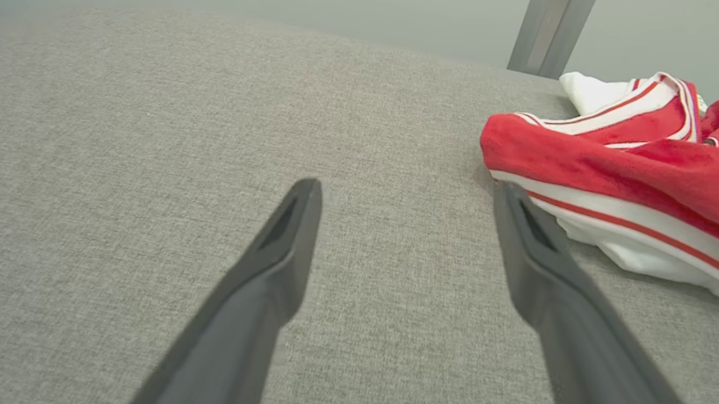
Question: Tell me the distance from the viewpoint to the spot at pixel (276, 89).
Answer: 31.5 centimetres.

Question: How far off is the spot at pixel (577, 223) from whoever took this picture?
Answer: 21.6 centimetres.

Question: The spot at pixel (577, 223) to the spot at pixel (571, 143), how far?
Answer: 4.2 centimetres.

